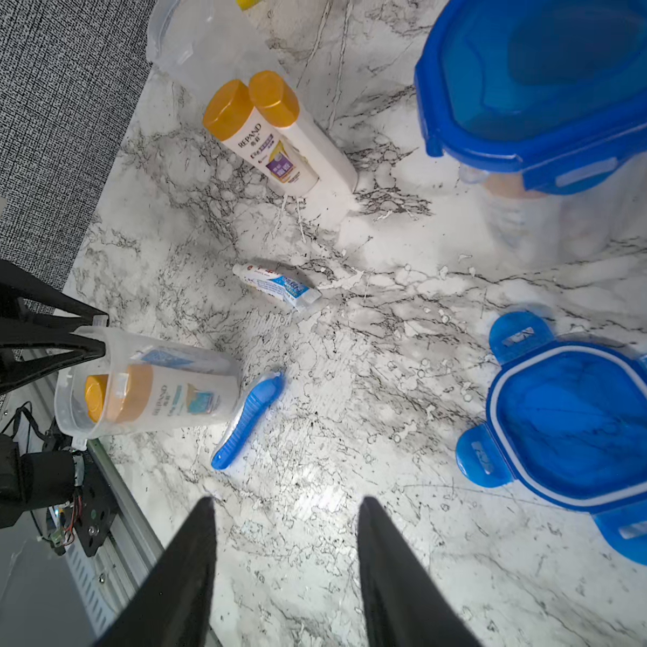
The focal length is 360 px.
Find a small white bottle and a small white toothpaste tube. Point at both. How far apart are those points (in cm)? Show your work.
Small white bottle: pixel (233, 119), depth ≈ 26.8 cm
Small white toothpaste tube: pixel (302, 297), depth ≈ 32.0 cm
Offset in the image plane ≈ 13.2 cm
Depth offset = 32.0 - 26.8 = 5.2 cm
Total distance = sqrt(offset in the image plane^2 + depth offset^2) = sqrt(13.2^2 + 5.2^2) = 14.2 cm
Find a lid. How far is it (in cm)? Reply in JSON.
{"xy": [539, 77], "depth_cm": 12.7}
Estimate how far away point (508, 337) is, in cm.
22.9
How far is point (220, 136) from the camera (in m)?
0.280
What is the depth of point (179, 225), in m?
0.476
